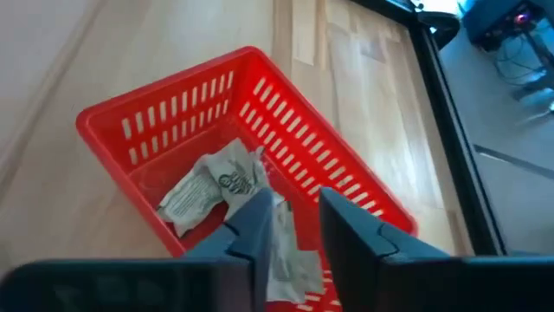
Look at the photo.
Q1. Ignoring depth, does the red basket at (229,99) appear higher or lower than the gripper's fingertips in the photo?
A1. Higher

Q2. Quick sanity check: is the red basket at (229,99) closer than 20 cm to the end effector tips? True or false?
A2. True

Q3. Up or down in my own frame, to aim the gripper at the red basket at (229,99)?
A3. Up

